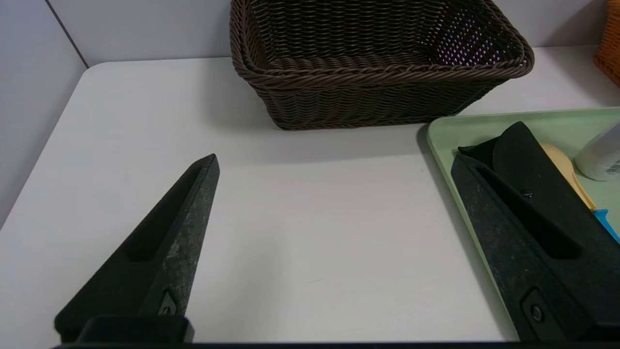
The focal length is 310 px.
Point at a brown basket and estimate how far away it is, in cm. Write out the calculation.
Pixel: (364, 80)
Endpoints: (234, 64), (533, 64)
Size in the image = 533 − 234 = 299 px
Physical size ≈ 28.0 cm
Distance from the camera = focal length × physical size / size in the image = 310 × 28.0 / 299 = 29.0 cm
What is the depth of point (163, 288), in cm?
7.1
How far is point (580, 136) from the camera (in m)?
0.370
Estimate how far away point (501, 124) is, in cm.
37.7
